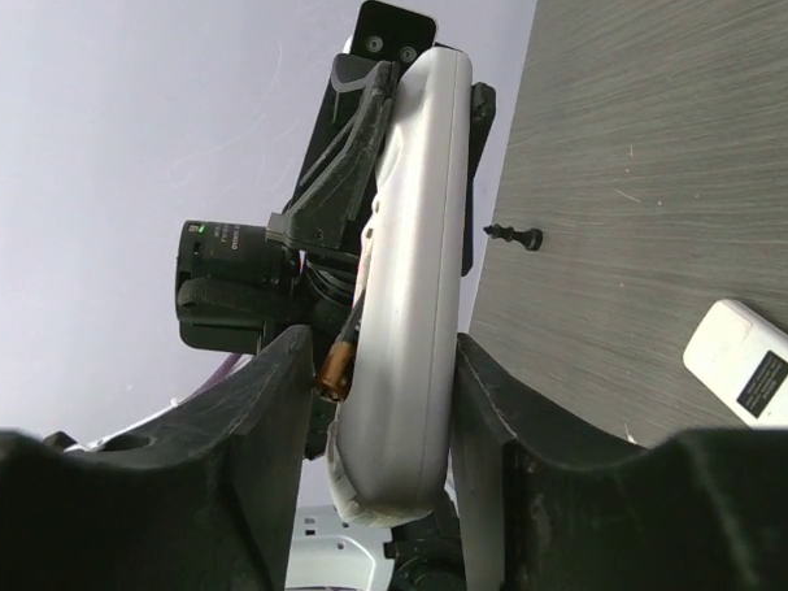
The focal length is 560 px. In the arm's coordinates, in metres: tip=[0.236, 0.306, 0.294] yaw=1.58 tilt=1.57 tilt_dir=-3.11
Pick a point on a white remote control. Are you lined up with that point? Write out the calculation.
White remote control: pixel (773, 382)
Going straight down, the gripper lands at: (377, 344)
Gap right in the image ≈ -0.074 m (measured in the arm's xy plane; from this camera angle, the point appears right of the landing spot)
Gap up in the image ≈ 0.072 m (measured in the arm's xy plane; from this camera angle, the point appears below the landing spot)
Image right, in the arm's axes = (cos(yaw), sin(yaw)) = (cos(1.58), sin(1.58)) = (-0.009, 1.000)
Image up, in the arm's axes = (-sin(yaw), cos(yaw)) = (-1.000, -0.009)
Move = gap right × image right + gap up × image up = -0.074 × (-0.009, 1.000) + 0.072 × (-1.000, -0.009) = (-0.071, -0.075) m
Target = tip + move = (0.236, 0.306) + (-0.071, -0.075) = (0.165, 0.231) m
Distance to move = √((-0.071)² + (-0.075)²) = 0.103 m
Lined up (within 0.02 m)? 0.103 ≥ 0.02, so no
